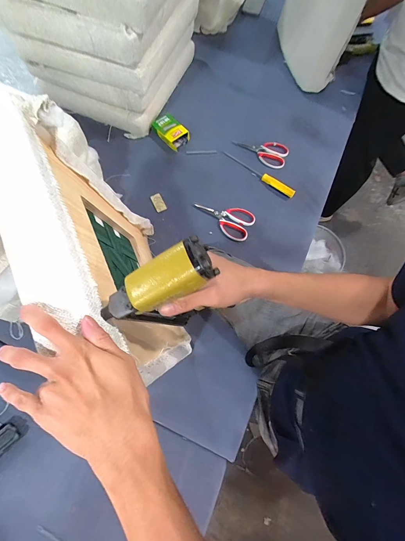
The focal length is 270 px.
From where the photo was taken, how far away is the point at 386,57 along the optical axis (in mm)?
932

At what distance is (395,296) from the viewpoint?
1.156 feet

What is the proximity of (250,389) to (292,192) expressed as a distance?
58.3cm

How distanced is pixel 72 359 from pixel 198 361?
478 millimetres

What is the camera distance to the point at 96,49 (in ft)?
2.279

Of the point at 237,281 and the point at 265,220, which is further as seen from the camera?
the point at 265,220

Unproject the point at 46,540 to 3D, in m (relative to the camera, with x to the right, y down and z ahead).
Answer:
(-0.329, 0.567, 0.563)

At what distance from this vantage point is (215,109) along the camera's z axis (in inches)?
45.89

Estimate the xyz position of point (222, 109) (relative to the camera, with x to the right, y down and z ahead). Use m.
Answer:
(0.086, -0.704, 1.171)

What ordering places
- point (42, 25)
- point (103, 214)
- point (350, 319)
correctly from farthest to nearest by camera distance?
1. point (42, 25)
2. point (103, 214)
3. point (350, 319)

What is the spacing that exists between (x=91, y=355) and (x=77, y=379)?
2.4 centimetres

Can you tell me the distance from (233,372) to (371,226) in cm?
157.4

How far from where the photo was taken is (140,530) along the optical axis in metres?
0.202

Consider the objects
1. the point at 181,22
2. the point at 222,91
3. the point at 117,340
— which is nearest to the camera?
the point at 117,340

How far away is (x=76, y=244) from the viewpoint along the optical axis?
0.330m

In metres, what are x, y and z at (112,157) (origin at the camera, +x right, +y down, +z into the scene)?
(-0.292, -0.364, 0.867)

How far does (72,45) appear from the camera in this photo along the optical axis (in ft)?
2.321

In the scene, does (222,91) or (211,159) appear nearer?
(211,159)

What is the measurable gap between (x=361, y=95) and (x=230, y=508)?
1895mm

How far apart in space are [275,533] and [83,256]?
1.549 metres

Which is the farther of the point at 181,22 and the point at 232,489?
the point at 232,489

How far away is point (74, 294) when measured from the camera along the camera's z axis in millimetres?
293

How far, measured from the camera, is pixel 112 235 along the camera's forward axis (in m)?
0.559
